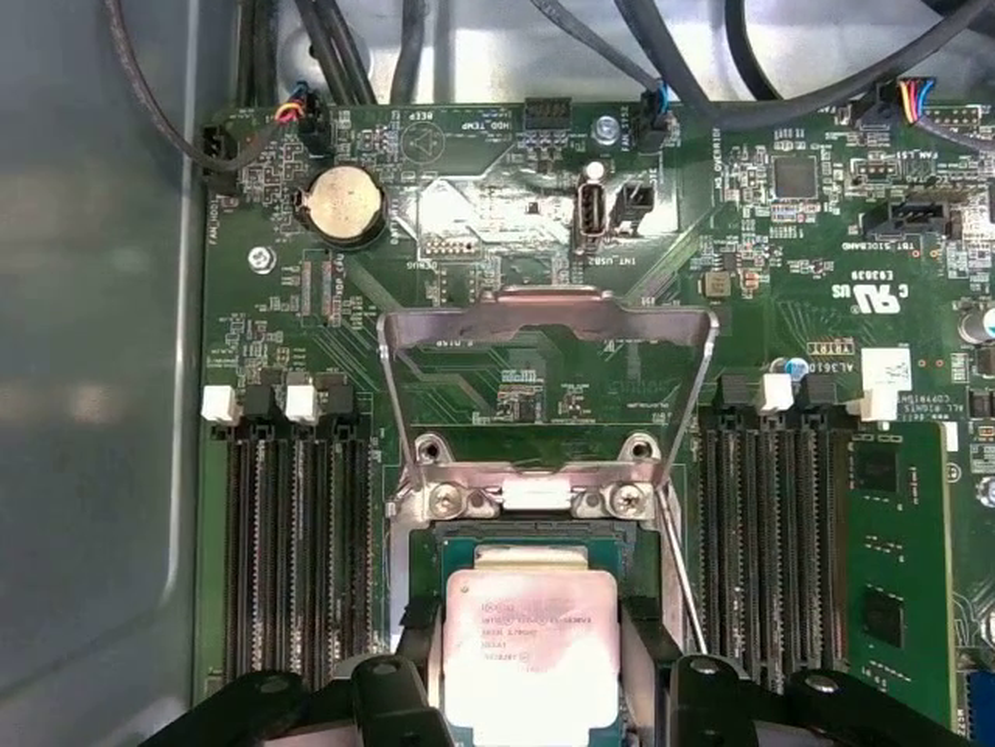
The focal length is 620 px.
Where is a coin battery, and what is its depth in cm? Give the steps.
Position in the image: (344, 204)
Endpoints: (317, 175), (371, 242)
Apparent size = √((371 - 317)² + (242 - 175)²) = 86 px
Physical size ≈ 2.3 cm
Distance = focal length × physical size / apparent size = 620 × 2.3 / 86 = 16.6 cm
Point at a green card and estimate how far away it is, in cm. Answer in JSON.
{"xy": [894, 578], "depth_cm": 13.8}
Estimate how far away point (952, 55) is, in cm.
18.1
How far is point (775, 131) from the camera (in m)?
0.17
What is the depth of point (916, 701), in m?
0.13
